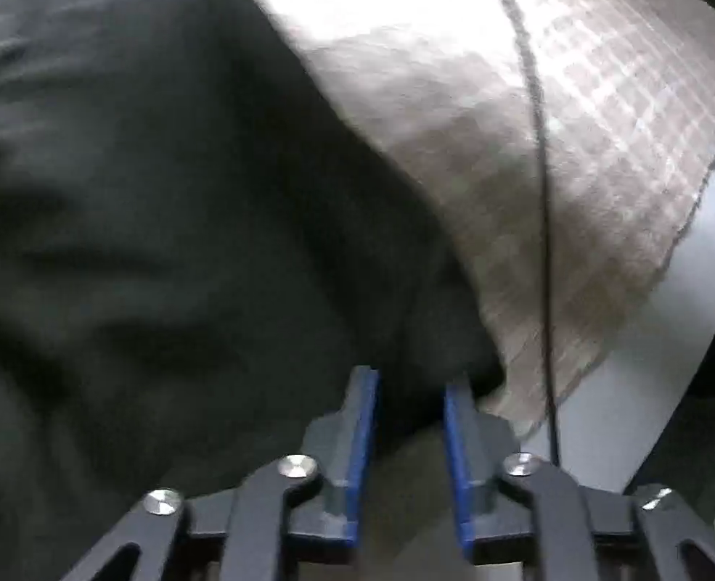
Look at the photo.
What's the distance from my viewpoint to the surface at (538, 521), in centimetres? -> I'd estimate 6.2 cm.
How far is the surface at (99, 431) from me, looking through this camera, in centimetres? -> Looks like 13.2 cm.
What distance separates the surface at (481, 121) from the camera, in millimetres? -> 218 mm, roughly.
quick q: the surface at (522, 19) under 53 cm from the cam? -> yes
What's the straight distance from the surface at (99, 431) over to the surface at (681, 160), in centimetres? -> Straight line: 38.5 cm.
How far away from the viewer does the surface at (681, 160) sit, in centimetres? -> Roughly 25.8 cm.
